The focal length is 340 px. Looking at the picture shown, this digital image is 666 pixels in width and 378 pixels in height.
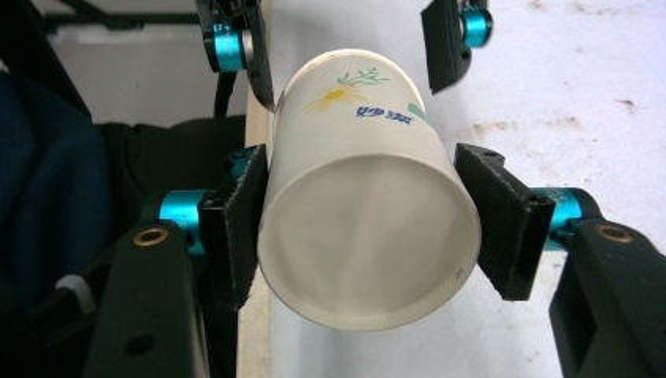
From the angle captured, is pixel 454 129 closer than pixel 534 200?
No

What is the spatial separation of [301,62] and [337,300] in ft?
0.73

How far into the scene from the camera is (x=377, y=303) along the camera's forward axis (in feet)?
0.29

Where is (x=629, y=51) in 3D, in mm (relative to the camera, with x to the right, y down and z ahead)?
(243, -113, 278)

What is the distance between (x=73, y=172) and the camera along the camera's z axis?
0.28 metres

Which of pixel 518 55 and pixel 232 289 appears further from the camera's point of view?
pixel 518 55

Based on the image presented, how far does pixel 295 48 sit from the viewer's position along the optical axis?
0.28 meters

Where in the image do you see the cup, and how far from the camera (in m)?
(362, 158), 0.069 m

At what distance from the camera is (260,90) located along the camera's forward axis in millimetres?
130

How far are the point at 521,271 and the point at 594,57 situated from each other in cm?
28.9

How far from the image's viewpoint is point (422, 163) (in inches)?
2.76

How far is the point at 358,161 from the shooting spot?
0.07 meters

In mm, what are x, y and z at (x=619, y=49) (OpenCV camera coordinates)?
(236, -115, 279)

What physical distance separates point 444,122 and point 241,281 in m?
0.20

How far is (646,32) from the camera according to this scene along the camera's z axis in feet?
0.95

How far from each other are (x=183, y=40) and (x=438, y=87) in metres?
1.28

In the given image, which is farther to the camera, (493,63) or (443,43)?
(493,63)

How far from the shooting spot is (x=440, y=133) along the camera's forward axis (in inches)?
9.04
